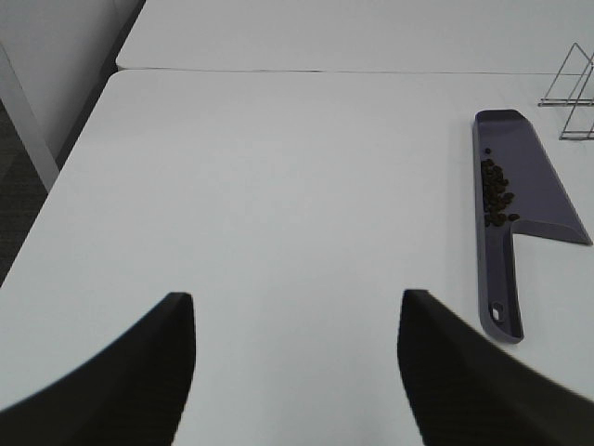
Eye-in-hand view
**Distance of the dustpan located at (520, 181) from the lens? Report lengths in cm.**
55.5 centimeters

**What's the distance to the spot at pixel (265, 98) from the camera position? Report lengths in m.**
0.661 meters

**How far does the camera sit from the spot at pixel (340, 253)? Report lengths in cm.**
47.8 centimeters

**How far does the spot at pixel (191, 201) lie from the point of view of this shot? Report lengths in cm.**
52.5 centimeters

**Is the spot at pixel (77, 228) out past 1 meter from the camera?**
no

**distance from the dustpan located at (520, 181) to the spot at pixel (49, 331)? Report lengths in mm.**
529 millimeters

